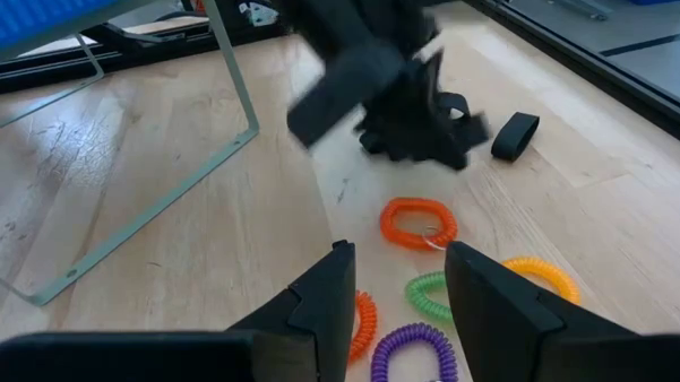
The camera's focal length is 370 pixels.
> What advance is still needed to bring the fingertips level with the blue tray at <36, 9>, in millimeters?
110
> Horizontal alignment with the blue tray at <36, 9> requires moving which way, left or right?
left
